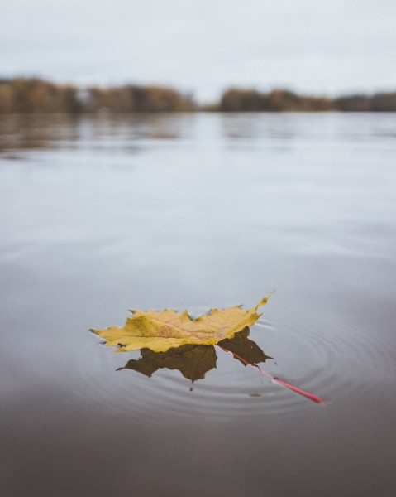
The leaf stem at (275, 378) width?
0.003 m
